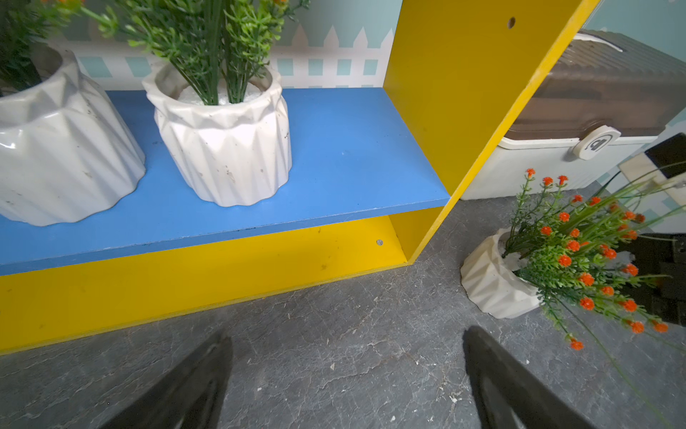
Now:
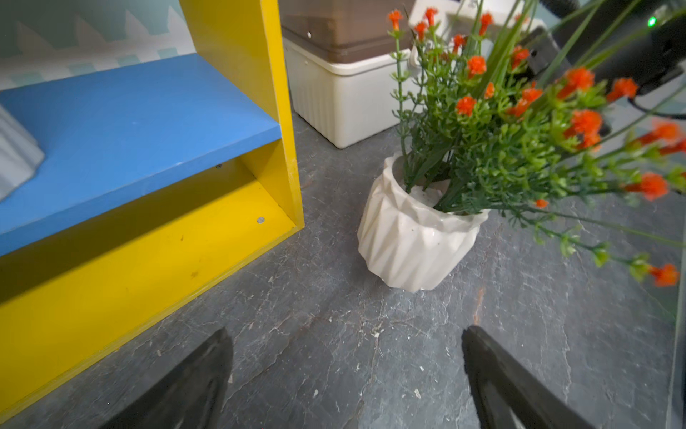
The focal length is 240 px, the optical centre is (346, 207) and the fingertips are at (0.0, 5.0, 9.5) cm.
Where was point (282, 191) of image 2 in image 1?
[409, 232]
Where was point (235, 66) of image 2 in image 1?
[426, 130]
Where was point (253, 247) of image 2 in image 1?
[370, 266]
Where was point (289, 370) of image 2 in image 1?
[376, 386]
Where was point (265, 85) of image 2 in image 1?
[455, 162]
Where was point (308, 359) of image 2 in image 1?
[393, 387]
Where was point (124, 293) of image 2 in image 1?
[276, 257]
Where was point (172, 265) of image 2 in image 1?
[309, 251]
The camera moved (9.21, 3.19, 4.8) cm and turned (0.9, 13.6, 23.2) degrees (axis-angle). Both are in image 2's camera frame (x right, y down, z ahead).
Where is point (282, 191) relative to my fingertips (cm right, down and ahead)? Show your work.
Same point in image 1: (409, 232)
Lens distortion: small
Corrected for the turn = (409, 232) rotated by (-0.9, -13.6, -23.2) degrees = (357, 220)
Parallax in x = 357 - 282 = 75 px
Pixels from centre = 357 - 346 = 11 px
Depth = (focal length × move right - pixels from centre × move ahead) / parallax = (240 × 9.21 - 11 × 4.8) / 75 = (2210.4 - 52.8) / 75 = 2157.6 / 75 = 28.8 cm
Right of the camera = (x - centre x) × depth / focal length = (282 - 346) × 28.8 / 240 = -7.7 cm
Down from the camera = (y - centre y) × depth / focal length = (191 - 207) × 28.8 / 240 = -1.9 cm
From the fingertips = (right, down, depth) - fingertips = (-7.7, -1.9, 28.8) - (0.0, 5.0, 9.5) = (-7.7, -6.9, 19.3) cm
Would the fingertips close on that exact spot? no
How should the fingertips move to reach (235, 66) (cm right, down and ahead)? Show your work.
Same point in image 1: (426, 130)
Lens distortion: small
Corrected for the turn = (426, 130) rotated by (-0.9, -13.6, -23.2) degrees = (334, 123)
Parallax in x = 334 - 235 = 99 px
Pixels from centre = 334 - 346 = -12 px
Depth = (focal length × move right - pixels from centre × move ahead) / parallax = (240 × 9.21 - (-12) × 4.8) / 99 = (2210.4 - (-57.6)) / 99 = 2268 / 99 = 22.9 cm
Right of the camera ≈ -10.6 cm
Down from the camera ≈ -12.6 cm
From the fingertips = (right, down, depth) - fingertips = (-10.6, -12.6, 22.9) - (0.0, 5.0, 9.5) = (-10.6, -17.6, 13.4) cm
Would the fingertips close on that exact spot? no
